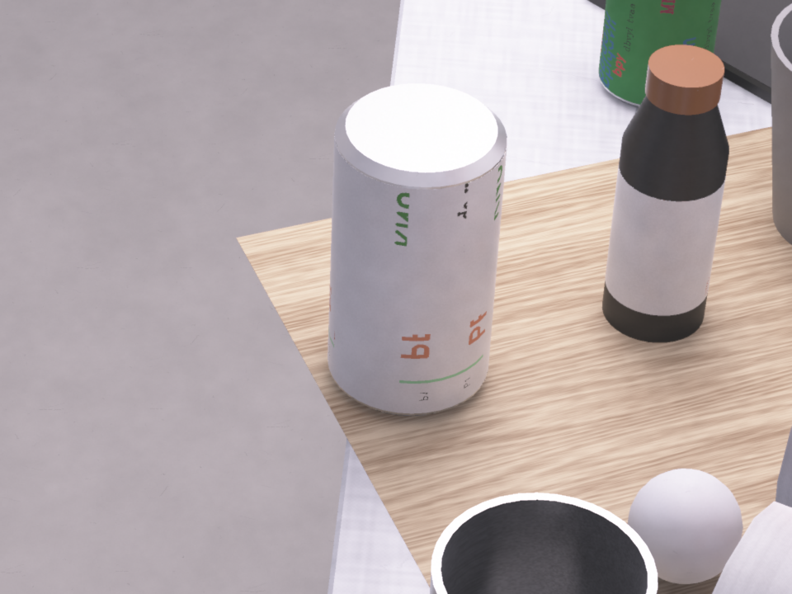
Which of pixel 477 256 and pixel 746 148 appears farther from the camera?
pixel 746 148

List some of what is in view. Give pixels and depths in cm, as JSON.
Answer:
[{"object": "can", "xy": [414, 247], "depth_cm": 94.7}]

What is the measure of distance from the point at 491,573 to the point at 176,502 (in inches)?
43.31

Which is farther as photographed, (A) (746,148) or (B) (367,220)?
(A) (746,148)

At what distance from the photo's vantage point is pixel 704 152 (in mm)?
992

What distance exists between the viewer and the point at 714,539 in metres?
0.91

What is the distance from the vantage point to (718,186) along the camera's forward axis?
3.301ft

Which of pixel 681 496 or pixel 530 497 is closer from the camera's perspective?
pixel 530 497

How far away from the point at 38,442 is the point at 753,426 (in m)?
1.06

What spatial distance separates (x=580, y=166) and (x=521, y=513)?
330 millimetres

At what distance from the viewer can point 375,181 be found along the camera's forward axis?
93.2cm

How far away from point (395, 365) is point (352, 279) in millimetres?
40

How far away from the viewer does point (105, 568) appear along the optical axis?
1.88 metres

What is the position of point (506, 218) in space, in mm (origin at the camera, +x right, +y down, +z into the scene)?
(49, -35, 1110)

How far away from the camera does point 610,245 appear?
1.04 m

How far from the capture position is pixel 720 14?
1.23 meters

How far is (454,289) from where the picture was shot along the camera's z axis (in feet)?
3.16

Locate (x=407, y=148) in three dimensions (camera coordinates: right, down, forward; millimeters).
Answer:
(4, -56, 940)
